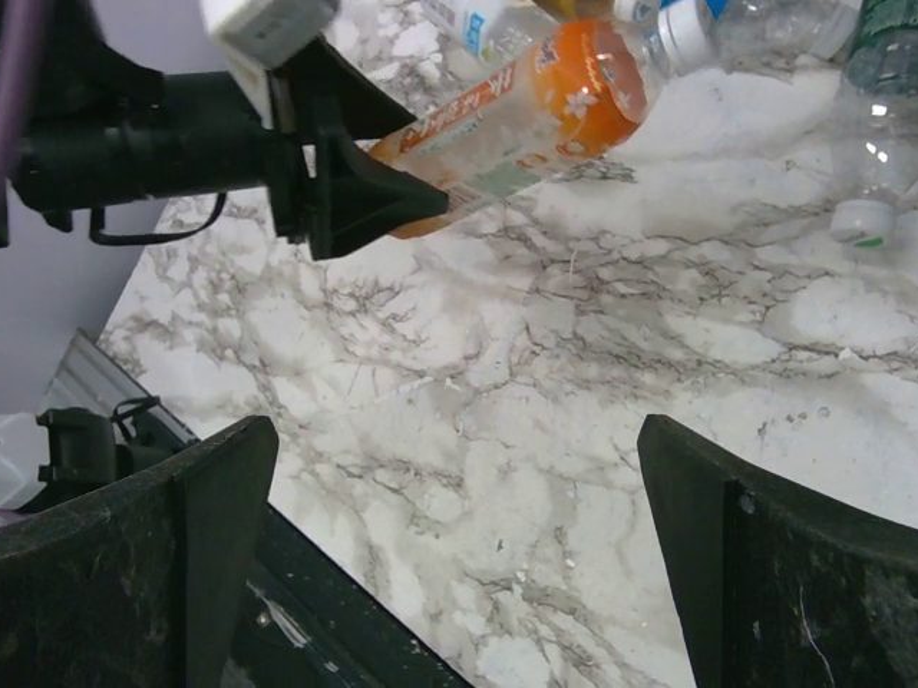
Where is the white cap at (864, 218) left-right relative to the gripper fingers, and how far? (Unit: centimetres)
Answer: Right 22.2 cm
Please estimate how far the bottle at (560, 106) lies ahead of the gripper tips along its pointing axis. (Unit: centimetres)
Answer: About 19.3 cm
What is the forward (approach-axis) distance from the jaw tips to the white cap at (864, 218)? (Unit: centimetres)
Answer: About 19.2 cm
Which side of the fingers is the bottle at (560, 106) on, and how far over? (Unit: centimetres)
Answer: Right 4.6 cm
